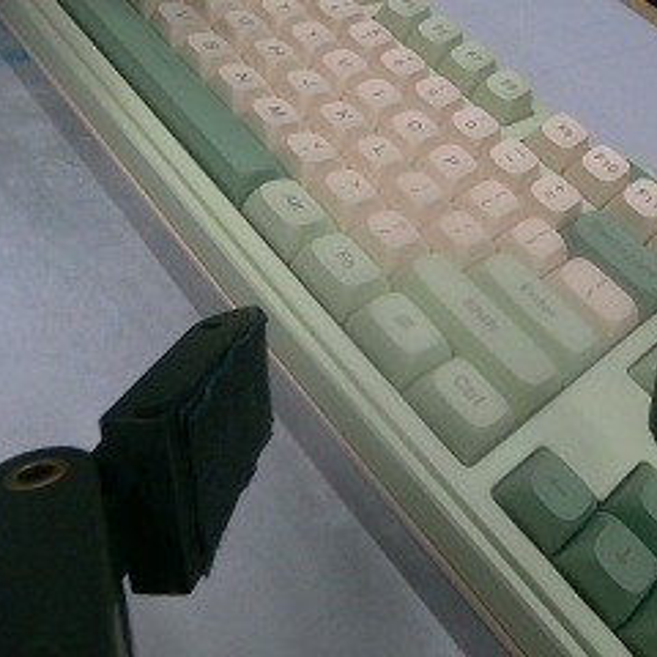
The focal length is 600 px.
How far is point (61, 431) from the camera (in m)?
0.136
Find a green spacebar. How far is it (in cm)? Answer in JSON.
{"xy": [225, 146], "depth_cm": 17.0}
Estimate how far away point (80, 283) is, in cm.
16.1
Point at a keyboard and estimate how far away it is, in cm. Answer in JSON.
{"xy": [466, 255], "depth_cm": 16.8}
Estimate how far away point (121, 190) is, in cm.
18.5
